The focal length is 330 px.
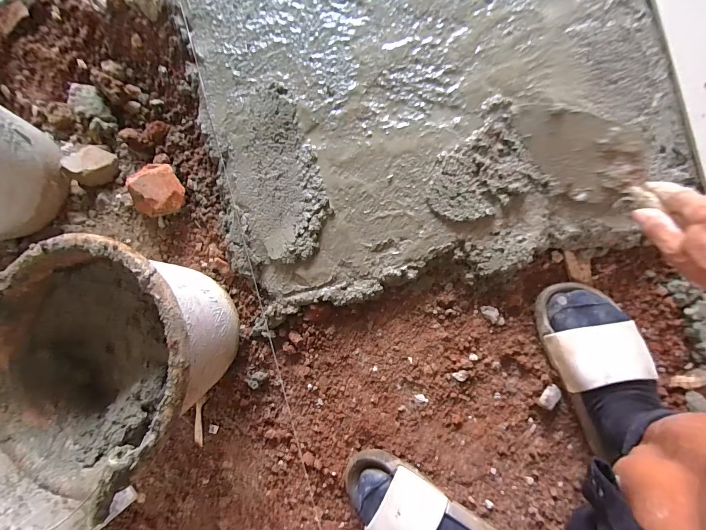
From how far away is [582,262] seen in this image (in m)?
0.473

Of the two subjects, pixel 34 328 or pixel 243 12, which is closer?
pixel 34 328

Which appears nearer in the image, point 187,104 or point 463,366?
point 463,366

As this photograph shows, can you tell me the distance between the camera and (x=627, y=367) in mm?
397

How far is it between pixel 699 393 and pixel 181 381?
644 mm

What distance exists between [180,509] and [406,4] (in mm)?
839

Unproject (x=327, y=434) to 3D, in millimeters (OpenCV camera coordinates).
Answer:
(-40, 261, 512)

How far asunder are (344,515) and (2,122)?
2.372 feet

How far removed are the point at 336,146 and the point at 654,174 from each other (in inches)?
16.23

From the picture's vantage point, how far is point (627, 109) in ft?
1.404

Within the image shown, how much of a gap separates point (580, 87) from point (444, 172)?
203mm

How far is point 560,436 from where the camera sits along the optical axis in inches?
19.05

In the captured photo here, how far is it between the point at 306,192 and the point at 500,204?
0.880ft

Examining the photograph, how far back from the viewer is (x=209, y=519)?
0.541 metres

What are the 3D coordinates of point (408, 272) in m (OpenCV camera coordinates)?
(0.078, 0.010, 0.469)

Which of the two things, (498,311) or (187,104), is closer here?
(498,311)

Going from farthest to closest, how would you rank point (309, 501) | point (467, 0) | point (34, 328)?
1. point (309, 501)
2. point (467, 0)
3. point (34, 328)

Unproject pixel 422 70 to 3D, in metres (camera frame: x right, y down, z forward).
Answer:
(0.095, -0.268, 0.459)

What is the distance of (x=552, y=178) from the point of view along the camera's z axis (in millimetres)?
434

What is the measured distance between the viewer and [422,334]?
1.635 ft

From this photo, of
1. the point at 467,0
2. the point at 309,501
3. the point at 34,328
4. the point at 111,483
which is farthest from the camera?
the point at 309,501

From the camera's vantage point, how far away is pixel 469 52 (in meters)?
0.451

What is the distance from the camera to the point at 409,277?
1.543ft
